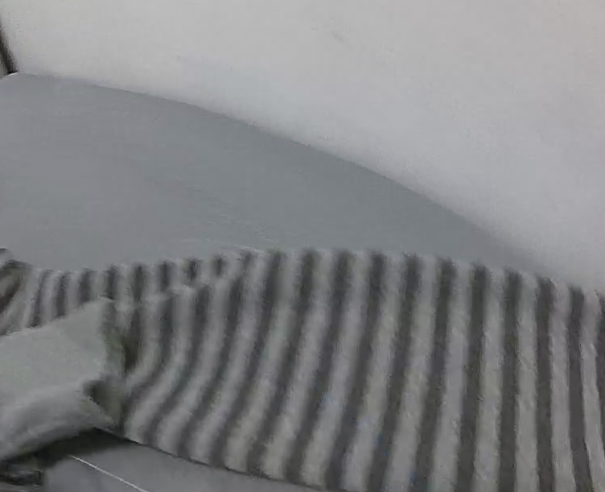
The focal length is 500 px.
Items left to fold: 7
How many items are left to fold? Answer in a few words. 7 items
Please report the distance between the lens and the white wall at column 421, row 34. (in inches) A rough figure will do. The camera sees the white wall at column 421, row 34 at a depth of 12 inches.
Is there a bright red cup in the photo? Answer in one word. No
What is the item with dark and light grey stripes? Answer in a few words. a piece of clothing
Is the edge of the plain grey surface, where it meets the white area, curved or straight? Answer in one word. Curved
